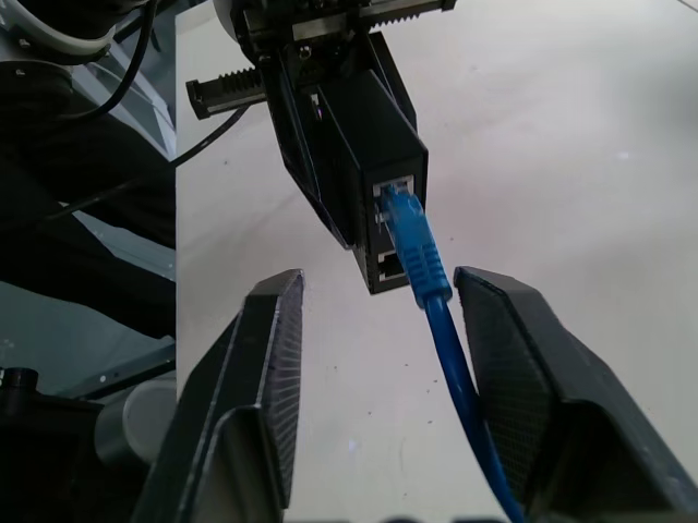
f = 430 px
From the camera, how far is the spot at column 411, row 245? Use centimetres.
9.7 cm

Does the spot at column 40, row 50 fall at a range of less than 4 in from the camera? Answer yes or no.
no

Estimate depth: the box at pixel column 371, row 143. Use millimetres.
106 mm

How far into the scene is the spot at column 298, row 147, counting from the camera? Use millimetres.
133 mm

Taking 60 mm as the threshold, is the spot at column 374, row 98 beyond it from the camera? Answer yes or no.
yes

